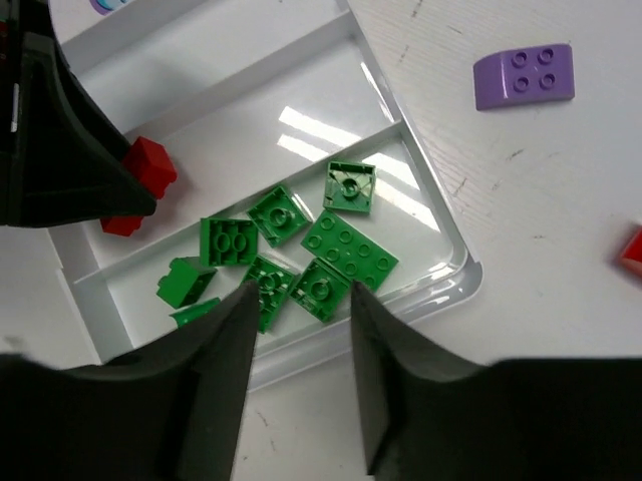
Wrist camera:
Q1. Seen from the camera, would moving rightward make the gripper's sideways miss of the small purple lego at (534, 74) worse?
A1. No.

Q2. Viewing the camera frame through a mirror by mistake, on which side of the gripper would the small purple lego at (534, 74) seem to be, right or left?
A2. Left.

